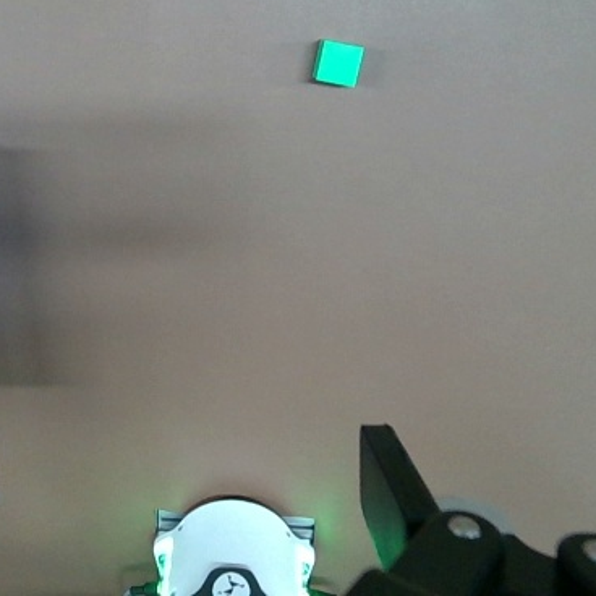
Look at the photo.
### tell me up or down in the wrist image to point at the small green cube located at column 337, row 62
(1) down
(2) up
(2) up

### if the hand moves 23 cm straight ahead, does it still fall short of the small green cube located at column 337, row 62
(1) Yes
(2) No
(1) Yes

### Left or right: which way must the jaws travel to line up with the small green cube located at column 337, row 62?
(1) right
(2) left
(1) right

